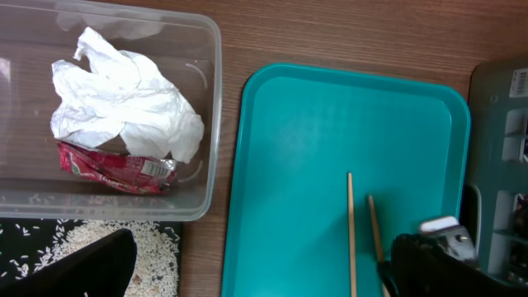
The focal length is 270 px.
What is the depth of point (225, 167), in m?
0.339
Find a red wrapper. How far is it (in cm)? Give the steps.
Position in the image: (134, 174)
Edge pixels: (60, 161), (170, 180)
Size in the image = √((170 - 60)² + (180 - 161)²) = 112 px
Actual size ≈ 12.3 cm
Depth = focal length · actual size / size in the image = 270 · 12.3 / 112 = 29.7 cm
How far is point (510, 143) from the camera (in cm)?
31.1
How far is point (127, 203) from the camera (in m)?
0.269
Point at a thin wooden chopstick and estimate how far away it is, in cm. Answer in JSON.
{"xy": [351, 189], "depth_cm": 35.3}
